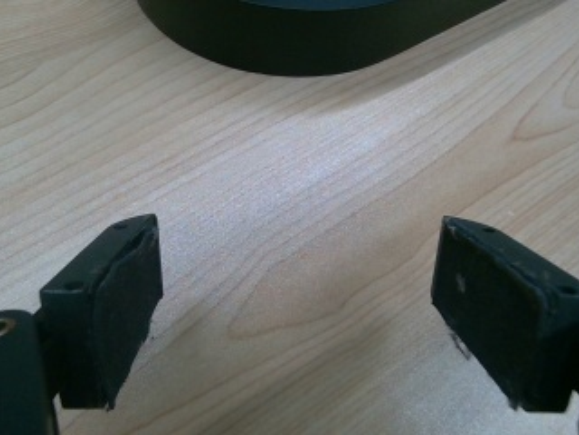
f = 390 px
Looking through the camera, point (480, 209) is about 14cm away.
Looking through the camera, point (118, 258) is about 7cm away.
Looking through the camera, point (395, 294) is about 12cm away.
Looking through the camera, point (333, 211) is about 13cm away.
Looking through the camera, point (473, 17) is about 18cm away.
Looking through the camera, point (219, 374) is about 11cm away.
